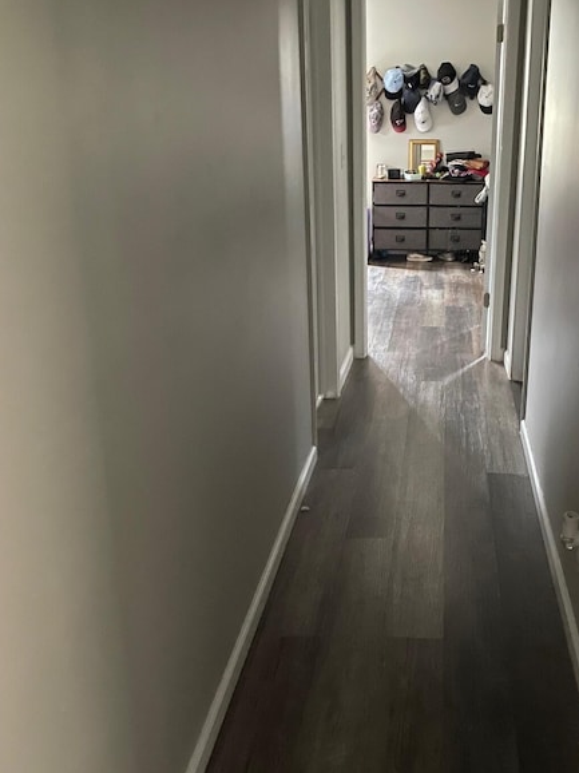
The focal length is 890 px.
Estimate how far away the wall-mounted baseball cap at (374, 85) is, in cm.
778.1
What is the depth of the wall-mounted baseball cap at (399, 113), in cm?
781.2
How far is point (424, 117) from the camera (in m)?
7.848
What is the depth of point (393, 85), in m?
7.691
